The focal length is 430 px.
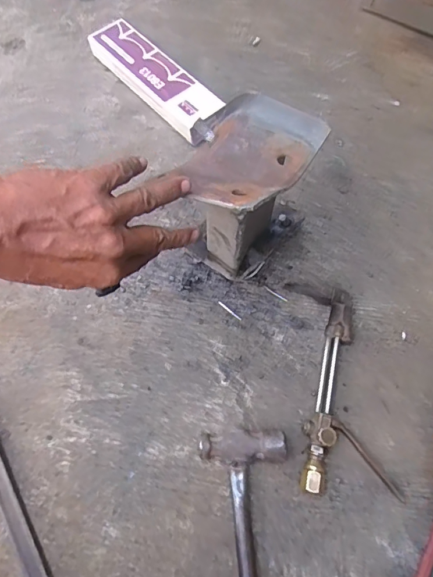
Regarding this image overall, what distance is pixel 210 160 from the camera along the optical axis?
1.369 feet

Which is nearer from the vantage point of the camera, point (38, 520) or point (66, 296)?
point (38, 520)

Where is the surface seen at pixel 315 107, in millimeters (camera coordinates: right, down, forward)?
(177, -323, 772)

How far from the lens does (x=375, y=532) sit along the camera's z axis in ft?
1.67

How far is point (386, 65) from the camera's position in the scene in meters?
0.81

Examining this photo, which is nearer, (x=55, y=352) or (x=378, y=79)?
(x=55, y=352)

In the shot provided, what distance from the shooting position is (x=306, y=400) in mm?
573

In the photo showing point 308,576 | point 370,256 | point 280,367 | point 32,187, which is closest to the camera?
point 32,187

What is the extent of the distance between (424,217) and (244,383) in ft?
1.27

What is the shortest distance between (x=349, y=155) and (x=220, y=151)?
1.262 ft

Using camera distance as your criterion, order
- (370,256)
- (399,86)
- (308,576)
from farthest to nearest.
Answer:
1. (399,86)
2. (370,256)
3. (308,576)

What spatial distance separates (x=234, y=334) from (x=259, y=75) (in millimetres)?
504

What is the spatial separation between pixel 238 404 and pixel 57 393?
0.24 metres

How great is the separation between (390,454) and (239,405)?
0.20 meters

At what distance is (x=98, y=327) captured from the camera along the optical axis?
618mm

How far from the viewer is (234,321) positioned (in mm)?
618

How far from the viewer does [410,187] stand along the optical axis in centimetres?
70.0

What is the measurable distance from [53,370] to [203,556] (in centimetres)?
30.2

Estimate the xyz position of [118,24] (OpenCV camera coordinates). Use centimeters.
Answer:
(-18.5, -49.8, 81.6)

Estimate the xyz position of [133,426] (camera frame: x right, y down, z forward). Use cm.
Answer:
(-10.8, 18.0, 56.3)

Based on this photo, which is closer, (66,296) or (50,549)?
(50,549)

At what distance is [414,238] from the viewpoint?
0.67 m

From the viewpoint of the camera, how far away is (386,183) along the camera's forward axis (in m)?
0.71
